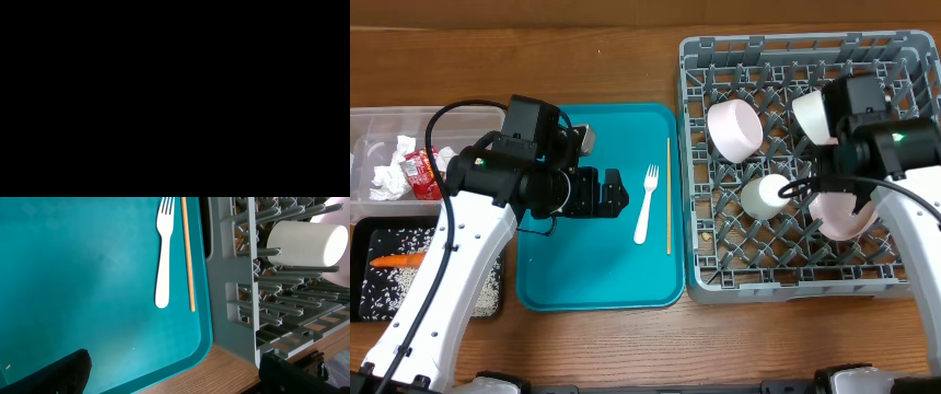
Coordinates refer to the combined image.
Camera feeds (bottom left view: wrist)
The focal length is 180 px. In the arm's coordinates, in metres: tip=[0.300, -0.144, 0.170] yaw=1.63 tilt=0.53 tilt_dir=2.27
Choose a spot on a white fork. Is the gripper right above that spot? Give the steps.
White fork: pixel (163, 252)
Where the gripper would land: (122, 302)
Offset right in the image ~ 0.060 m
Offset up in the image ~ 0.074 m
Image right, in the arm's axes = (cos(yaw), sin(yaw)) = (cos(1.63), sin(1.63)) = (-0.059, 0.998)
Image up, in the arm's axes = (-sin(yaw), cos(yaw)) = (-0.998, -0.059)
Move = offset right * image right + offset up * image up = 0.060 * (-0.059, 0.998) + 0.074 * (-0.998, -0.059) = (-0.077, 0.056) m
New position = tip + move = (0.300, -0.144) + (-0.077, 0.056) = (0.223, -0.088) m
Length of the move = sqrt((-0.077)**2 + 0.056**2) = 0.095 m
Lined up (within 0.02 m)? 0.095 >= 0.02, so no
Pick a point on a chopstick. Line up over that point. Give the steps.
Chopstick: pixel (187, 252)
Where the gripper would land: (122, 302)
Offset right in the image ~ 0.102 m
Offset up in the image ~ 0.075 m
Image right, in the arm's axes = (cos(yaw), sin(yaw)) = (cos(1.63), sin(1.63)) = (-0.059, 0.998)
Image up, in the arm's axes = (-sin(yaw), cos(yaw)) = (-0.998, -0.059)
Move = offset right * image right + offset up * image up = 0.102 * (-0.059, 0.998) + 0.075 * (-0.998, -0.059) = (-0.081, 0.097) m
New position = tip + move = (0.300, -0.144) + (-0.081, 0.097) = (0.219, -0.047) m
Length of the move = sqrt((-0.081)**2 + 0.097**2) = 0.126 m
Lined up to begin with (within 0.02 m)? 0.126 >= 0.02, so no
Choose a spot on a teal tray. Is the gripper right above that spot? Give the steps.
Teal tray: pixel (82, 279)
Where the gripper would land: (122, 302)
Offset right in the image ~ -0.048 m
Offset up in the image ~ 0.035 m
Image right, in the arm's axes = (cos(yaw), sin(yaw)) = (cos(1.63), sin(1.63)) = (-0.059, 0.998)
Image up, in the arm's axes = (-sin(yaw), cos(yaw)) = (-0.998, -0.059)
Move = offset right * image right + offset up * image up = -0.048 * (-0.059, 0.998) + 0.035 * (-0.998, -0.059) = (-0.032, -0.050) m
New position = tip + move = (0.300, -0.144) + (-0.032, -0.050) = (0.268, -0.194) m
Length of the move = sqrt((-0.032)**2 + (-0.050)**2) = 0.059 m
Lined up (within 0.02 m)? 0.059 >= 0.02, so no
